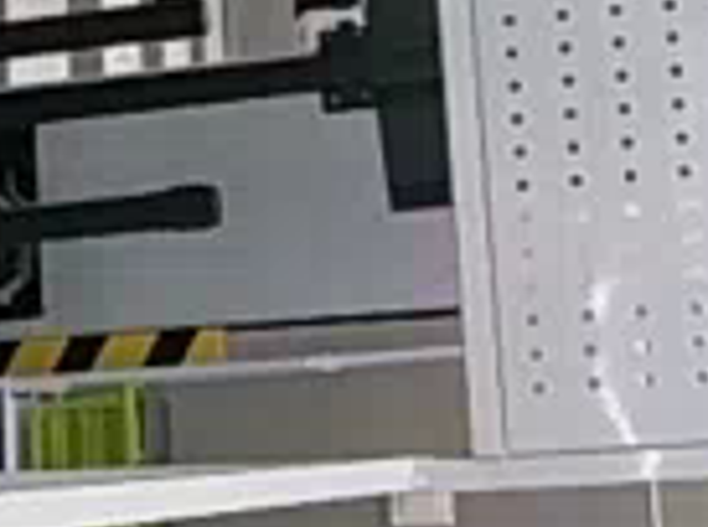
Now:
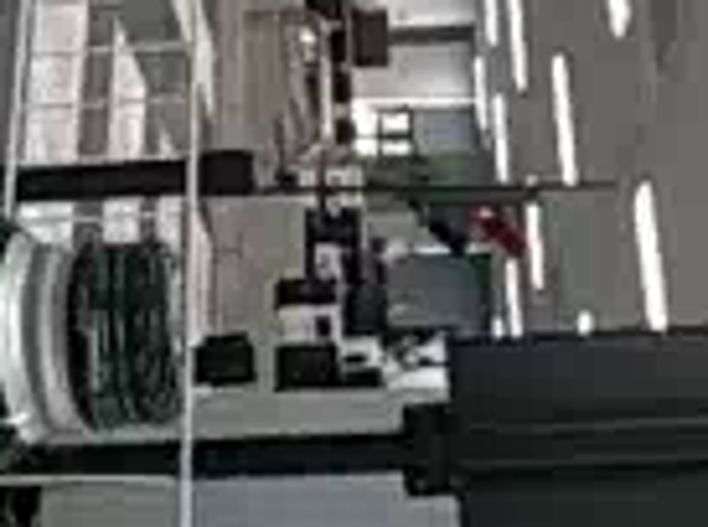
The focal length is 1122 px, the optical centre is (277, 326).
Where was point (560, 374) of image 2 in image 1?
out of view
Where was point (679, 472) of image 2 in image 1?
hidden
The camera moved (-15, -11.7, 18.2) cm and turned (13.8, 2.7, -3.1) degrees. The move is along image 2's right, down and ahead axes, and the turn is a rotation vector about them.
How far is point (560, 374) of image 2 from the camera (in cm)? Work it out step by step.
Same point in image 1: out of view, so can't triangulate
Depth by eye ≈ 139.8 cm
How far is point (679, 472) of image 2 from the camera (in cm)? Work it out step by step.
Same point in image 1: hidden, so can't triangulate
Depth by eye ≈ 133.3 cm
